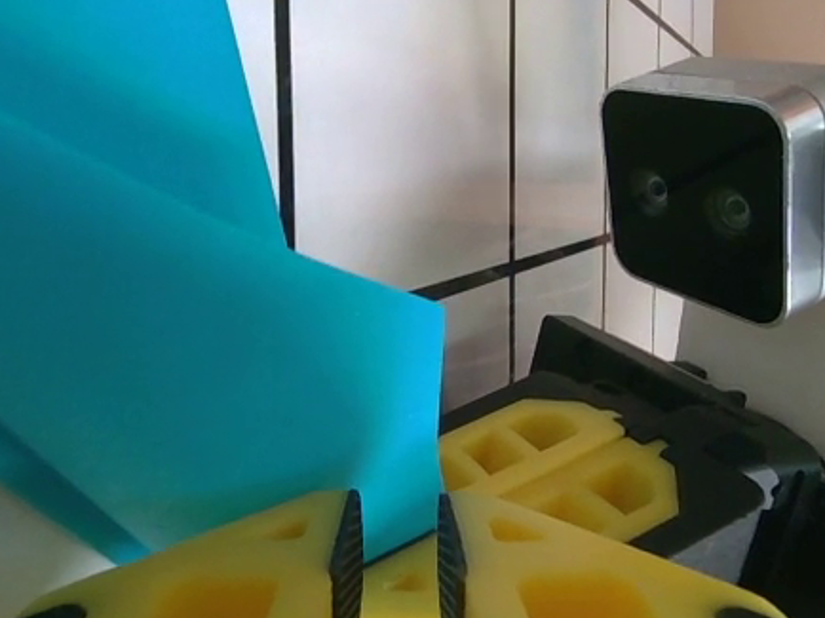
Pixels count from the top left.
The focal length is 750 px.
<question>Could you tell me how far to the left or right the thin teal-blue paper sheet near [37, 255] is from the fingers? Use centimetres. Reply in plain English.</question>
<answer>I'd say 3.8 centimetres to the left.</answer>
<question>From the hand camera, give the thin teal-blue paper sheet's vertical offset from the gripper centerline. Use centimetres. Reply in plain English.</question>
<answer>About 3.8 centimetres up.</answer>
